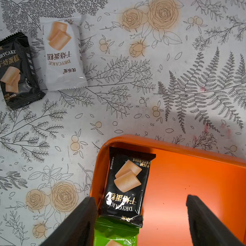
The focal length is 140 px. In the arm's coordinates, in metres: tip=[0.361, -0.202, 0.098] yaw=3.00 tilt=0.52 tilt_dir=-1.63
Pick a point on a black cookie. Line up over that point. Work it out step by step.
Black cookie: pixel (127, 183)
Where the gripper would land: (141, 175)
Error right in the picture ≈ -0.015 m
Error up in the picture ≈ -0.008 m
Picture right, in the arm's axes = (cos(yaw), sin(yaw)) = (cos(3.00), sin(3.00)) = (-0.990, 0.141)
Picture up, in the arm's axes = (-sin(yaw), cos(yaw)) = (-0.141, -0.990)
Move = error right × picture right + error up × picture up = -0.015 × (-0.990, 0.141) + (-0.008) × (-0.141, -0.990) = (0.016, 0.006) m
New position = tip + move = (0.361, -0.202) + (0.016, 0.006) = (0.377, -0.196) m
Length of the move = √(0.016² + 0.006²) = 0.017 m
Lined up already (within 0.02 m)? 0.017 < 0.02, so yes
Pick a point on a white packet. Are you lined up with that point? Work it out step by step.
White packet: pixel (63, 53)
Where the gripper would land: (141, 175)
Error right in the picture ≈ -0.098 m
Error up in the picture ≈ 0.137 m
Picture right, in the arm's axes = (cos(yaw), sin(yaw)) = (cos(3.00), sin(3.00)) = (-0.990, 0.141)
Picture up, in the arm's axes = (-sin(yaw), cos(yaw)) = (-0.141, -0.990)
Move = error right × picture right + error up × picture up = -0.098 × (-0.990, 0.141) + 0.137 × (-0.141, -0.990) = (0.078, -0.149) m
New position = tip + move = (0.361, -0.202) + (0.078, -0.149) = (0.439, -0.351) m
Length of the move = √(0.078² + (-0.149)²) = 0.168 m
Lined up (within 0.02 m)? 0.168 ≥ 0.02, so no
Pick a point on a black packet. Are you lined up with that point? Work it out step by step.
Black packet: pixel (16, 70)
Where the gripper would land: (141, 175)
Error right in the picture ≈ -0.159 m
Error up in the picture ≈ 0.118 m
Picture right, in the arm's axes = (cos(yaw), sin(yaw)) = (cos(3.00), sin(3.00)) = (-0.990, 0.141)
Picture up, in the arm's axes = (-sin(yaw), cos(yaw)) = (-0.141, -0.990)
Move = error right × picture right + error up × picture up = -0.159 × (-0.990, 0.141) + 0.118 × (-0.141, -0.990) = (0.141, -0.139) m
New position = tip + move = (0.361, -0.202) + (0.141, -0.139) = (0.502, -0.341) m
Length of the move = √(0.141² + (-0.139)²) = 0.198 m
Lined up (within 0.02 m)? 0.198 ≥ 0.02, so no
